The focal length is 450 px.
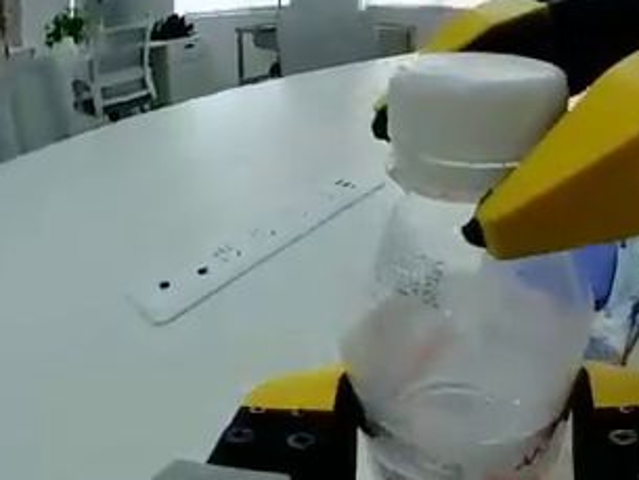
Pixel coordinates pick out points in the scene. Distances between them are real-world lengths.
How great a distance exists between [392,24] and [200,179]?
8.055ft

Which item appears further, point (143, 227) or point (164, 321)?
point (143, 227)

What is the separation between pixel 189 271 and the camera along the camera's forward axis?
0.347 metres

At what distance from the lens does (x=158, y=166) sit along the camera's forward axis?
0.560 m

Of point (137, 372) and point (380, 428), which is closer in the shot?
point (380, 428)

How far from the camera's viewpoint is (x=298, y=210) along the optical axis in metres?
0.427

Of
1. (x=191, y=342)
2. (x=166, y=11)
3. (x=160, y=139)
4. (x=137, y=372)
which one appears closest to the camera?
(x=137, y=372)

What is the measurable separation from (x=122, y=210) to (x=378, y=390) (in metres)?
0.432

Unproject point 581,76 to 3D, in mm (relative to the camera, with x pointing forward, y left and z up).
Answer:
(92, -65, 42)

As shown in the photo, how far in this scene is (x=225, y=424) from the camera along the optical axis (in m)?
0.219

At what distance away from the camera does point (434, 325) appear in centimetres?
8.0

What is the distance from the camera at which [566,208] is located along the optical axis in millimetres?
55

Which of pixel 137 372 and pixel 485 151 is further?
pixel 137 372

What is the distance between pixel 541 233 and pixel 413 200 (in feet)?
0.087

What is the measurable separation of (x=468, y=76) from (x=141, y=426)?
0.239 meters

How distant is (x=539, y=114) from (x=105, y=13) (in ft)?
20.921

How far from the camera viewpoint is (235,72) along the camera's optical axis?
3454mm

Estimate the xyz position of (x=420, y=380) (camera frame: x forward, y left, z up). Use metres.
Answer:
(0.084, -0.019, -0.029)

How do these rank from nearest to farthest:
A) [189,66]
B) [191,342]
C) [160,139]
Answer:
[191,342]
[160,139]
[189,66]

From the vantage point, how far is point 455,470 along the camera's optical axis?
9.0cm

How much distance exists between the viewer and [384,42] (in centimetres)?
236.8

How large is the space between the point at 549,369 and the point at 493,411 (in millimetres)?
15

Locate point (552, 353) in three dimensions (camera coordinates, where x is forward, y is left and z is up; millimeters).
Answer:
(78, -44, -24)
